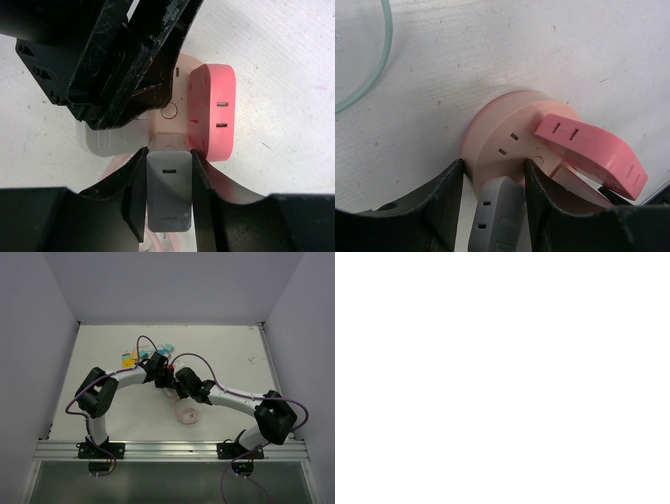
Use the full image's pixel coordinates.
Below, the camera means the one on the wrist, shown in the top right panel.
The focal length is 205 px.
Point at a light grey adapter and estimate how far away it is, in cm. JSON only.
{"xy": [495, 215], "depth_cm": 10.9}
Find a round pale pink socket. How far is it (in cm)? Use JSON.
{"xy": [502, 131], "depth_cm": 12.8}
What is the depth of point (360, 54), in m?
0.102
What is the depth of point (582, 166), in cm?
13.1
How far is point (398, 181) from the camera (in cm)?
13.7
